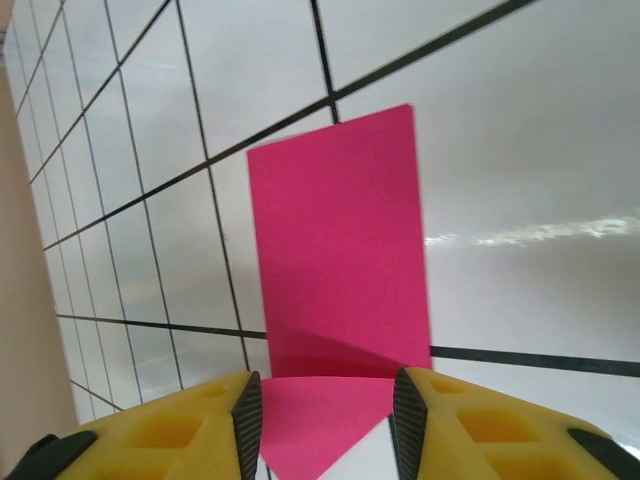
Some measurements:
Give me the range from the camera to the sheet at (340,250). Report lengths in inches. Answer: 6.5
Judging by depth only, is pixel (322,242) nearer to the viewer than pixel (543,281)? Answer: no
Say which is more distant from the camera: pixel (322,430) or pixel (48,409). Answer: pixel (48,409)
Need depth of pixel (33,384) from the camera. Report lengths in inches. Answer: 23.1
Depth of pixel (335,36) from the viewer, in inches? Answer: 5.9
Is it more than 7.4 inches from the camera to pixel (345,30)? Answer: no
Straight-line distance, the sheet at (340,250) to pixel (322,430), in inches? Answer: 3.5
